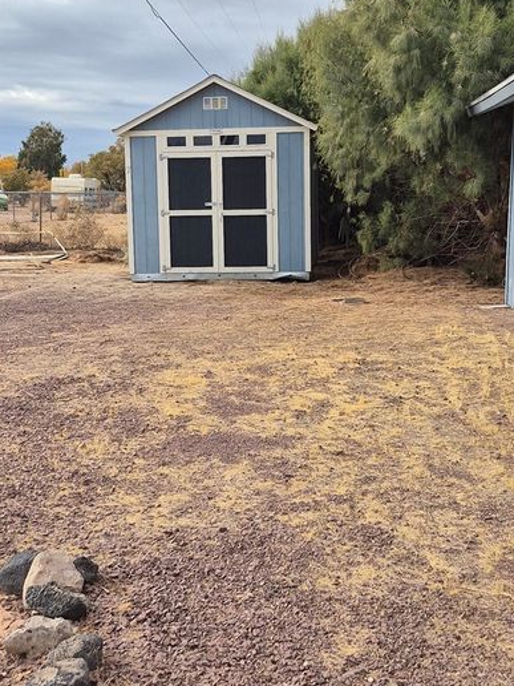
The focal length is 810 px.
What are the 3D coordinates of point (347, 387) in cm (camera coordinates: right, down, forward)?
(68, 33, 610)

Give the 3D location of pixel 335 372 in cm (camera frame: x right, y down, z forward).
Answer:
(63, 24, 660)

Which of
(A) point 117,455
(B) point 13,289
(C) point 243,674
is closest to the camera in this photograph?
(C) point 243,674

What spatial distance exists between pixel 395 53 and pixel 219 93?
3.25m

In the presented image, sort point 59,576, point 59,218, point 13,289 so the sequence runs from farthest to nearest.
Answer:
1. point 59,218
2. point 13,289
3. point 59,576

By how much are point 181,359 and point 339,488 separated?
3345 millimetres

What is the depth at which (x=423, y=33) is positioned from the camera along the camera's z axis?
417 inches

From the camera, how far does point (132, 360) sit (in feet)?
23.4

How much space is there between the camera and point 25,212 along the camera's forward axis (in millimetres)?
42900

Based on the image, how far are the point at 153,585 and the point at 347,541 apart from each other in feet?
2.83

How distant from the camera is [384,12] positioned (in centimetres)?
1105

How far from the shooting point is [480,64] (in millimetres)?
10047

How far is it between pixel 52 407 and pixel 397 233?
890cm

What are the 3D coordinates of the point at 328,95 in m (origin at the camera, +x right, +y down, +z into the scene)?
(1.12, -3.86, 12.71)

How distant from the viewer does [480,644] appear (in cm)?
269

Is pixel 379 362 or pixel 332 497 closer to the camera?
pixel 332 497

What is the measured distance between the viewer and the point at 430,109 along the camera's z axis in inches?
406

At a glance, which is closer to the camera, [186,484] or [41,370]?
[186,484]

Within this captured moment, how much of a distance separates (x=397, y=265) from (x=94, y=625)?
11.5 m

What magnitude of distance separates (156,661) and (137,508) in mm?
1299

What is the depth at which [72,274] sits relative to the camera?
15.2 m

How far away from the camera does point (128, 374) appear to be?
6.63m

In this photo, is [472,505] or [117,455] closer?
[472,505]
